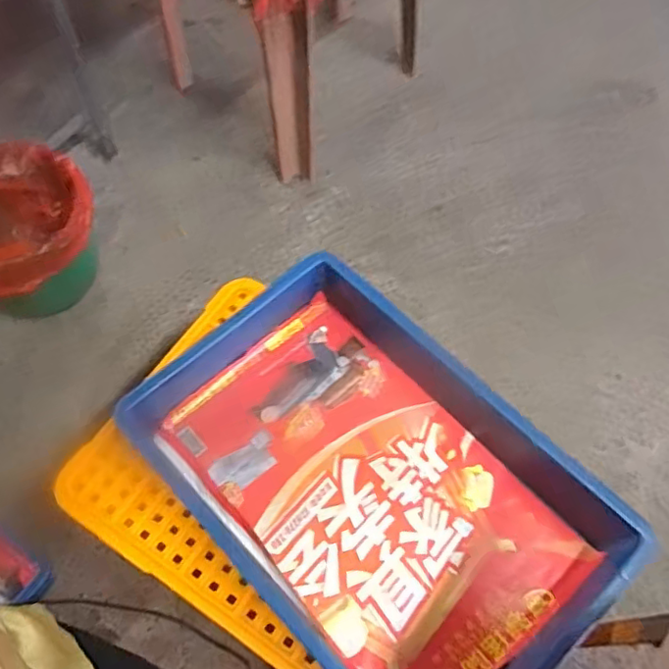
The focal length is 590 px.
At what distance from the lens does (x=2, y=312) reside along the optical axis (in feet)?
3.211

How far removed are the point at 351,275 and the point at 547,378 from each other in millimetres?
497

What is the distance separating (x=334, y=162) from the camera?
1202 millimetres

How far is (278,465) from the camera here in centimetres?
60.4

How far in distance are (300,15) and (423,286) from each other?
1.493 ft

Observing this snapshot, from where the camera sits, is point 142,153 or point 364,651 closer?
point 364,651

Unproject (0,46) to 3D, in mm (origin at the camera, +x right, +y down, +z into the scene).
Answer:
(-744, -633, 1343)

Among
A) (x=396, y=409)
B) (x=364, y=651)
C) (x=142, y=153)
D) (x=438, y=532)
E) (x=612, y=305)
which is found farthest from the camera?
(x=142, y=153)

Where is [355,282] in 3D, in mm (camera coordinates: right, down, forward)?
(21, -54, 660)

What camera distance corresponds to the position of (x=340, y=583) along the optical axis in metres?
0.552

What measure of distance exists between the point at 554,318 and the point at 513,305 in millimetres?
72

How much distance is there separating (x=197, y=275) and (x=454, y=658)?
750 mm

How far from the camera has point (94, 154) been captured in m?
1.207

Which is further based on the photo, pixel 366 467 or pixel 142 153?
pixel 142 153

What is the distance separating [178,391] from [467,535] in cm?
32.7

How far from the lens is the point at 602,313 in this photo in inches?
41.79

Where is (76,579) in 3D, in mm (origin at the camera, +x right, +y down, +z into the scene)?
(-361, 342, 773)

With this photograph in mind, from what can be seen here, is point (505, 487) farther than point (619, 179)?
No

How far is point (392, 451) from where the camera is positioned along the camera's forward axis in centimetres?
62.4

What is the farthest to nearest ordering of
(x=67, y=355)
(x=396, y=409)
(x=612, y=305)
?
(x=612, y=305)
(x=67, y=355)
(x=396, y=409)

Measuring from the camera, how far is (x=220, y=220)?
1124mm

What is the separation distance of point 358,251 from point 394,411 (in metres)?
0.505

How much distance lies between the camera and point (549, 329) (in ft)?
3.422
